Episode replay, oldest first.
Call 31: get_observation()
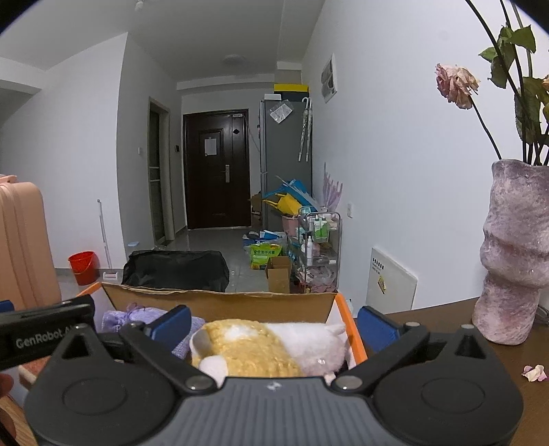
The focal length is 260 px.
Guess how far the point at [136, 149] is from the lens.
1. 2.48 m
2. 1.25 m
1
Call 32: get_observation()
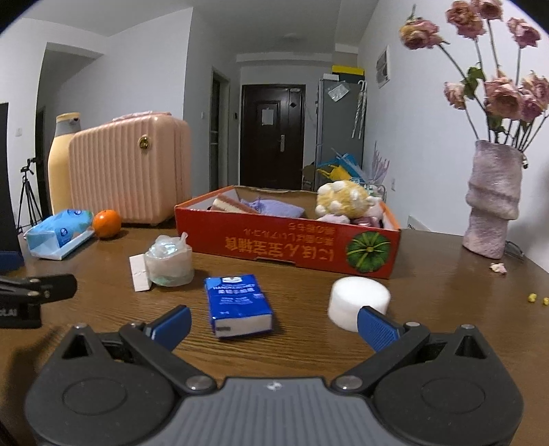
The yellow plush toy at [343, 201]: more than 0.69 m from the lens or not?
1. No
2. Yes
1
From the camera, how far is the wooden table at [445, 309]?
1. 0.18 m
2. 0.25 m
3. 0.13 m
2
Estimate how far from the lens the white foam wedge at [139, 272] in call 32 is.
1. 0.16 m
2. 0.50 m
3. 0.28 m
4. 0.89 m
3
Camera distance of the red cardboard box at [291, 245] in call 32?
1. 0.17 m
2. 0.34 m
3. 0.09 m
2
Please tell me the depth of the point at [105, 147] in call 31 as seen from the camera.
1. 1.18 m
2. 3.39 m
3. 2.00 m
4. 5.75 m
3
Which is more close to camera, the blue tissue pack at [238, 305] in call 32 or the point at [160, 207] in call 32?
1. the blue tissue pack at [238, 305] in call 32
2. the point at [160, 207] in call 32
1
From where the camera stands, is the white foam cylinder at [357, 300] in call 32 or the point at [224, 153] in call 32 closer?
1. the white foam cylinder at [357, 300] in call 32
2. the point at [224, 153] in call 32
1
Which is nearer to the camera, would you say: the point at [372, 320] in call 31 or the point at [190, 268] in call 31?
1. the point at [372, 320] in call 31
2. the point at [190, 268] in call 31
1
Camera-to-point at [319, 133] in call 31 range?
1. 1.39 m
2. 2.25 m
2
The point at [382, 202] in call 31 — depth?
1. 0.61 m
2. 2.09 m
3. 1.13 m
3
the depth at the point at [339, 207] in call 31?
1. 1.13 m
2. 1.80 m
2
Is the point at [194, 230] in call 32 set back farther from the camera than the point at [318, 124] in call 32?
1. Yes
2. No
2
